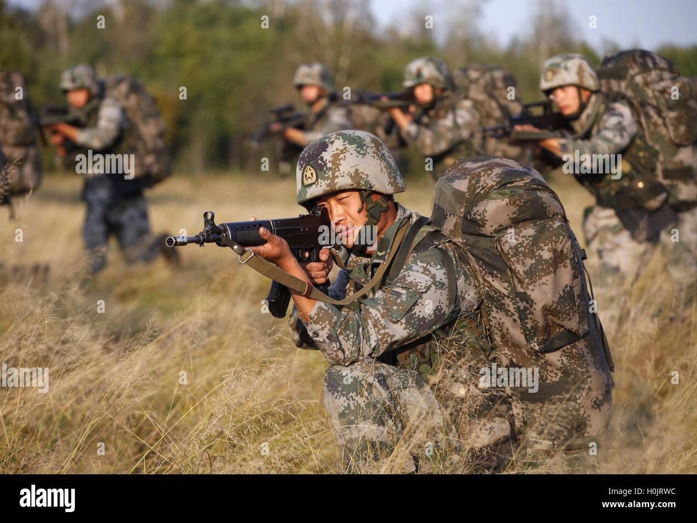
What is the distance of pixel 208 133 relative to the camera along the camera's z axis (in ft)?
110

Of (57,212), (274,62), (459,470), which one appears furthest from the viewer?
(274,62)

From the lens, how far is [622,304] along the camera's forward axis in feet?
20.1

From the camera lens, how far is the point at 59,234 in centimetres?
1123

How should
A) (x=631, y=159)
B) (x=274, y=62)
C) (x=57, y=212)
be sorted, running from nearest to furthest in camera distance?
1. (x=631, y=159)
2. (x=57, y=212)
3. (x=274, y=62)

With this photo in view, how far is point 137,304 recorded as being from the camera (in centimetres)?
703

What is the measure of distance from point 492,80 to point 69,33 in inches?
2207

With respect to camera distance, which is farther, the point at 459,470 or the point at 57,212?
the point at 57,212

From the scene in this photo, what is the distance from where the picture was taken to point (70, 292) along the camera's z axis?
5.46 m

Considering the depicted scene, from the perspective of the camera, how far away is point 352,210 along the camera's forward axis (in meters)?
3.55

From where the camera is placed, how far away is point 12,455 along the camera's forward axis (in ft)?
11.4

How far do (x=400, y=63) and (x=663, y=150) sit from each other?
24.8 m

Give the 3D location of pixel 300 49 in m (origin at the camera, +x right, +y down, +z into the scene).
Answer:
(-1.83, -8.17, 30.64)

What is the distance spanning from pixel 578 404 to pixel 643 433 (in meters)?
1.20

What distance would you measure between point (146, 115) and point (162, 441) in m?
6.29

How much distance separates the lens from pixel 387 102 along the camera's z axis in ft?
30.5

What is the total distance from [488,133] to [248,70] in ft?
94.8

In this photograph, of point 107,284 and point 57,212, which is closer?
point 107,284

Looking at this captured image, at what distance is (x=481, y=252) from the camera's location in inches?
134

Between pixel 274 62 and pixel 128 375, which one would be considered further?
pixel 274 62

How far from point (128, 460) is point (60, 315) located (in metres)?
2.85

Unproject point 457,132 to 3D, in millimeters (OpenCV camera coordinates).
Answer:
(1141, -1351, 8337)

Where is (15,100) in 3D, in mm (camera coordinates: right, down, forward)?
(-3368, -1623, 8036)
